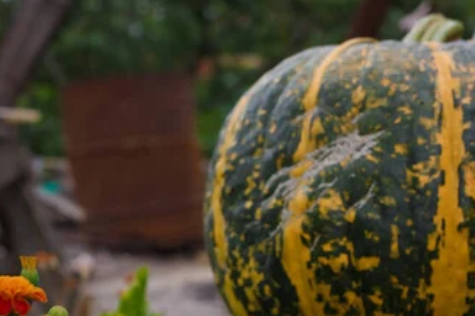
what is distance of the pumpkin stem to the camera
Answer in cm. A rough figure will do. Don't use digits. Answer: One hundred twenty centimetres
